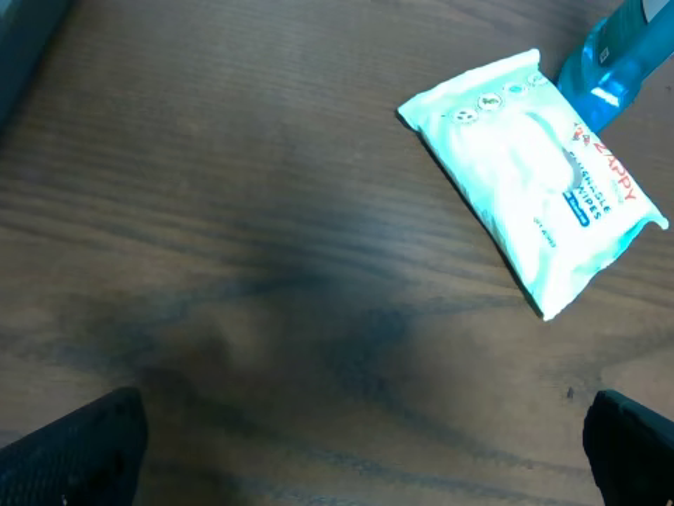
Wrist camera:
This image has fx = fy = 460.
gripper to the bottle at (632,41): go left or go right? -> right
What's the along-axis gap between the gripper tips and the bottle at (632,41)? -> 174 millimetres
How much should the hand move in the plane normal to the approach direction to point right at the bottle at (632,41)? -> 133 millimetres right / 68 millimetres up
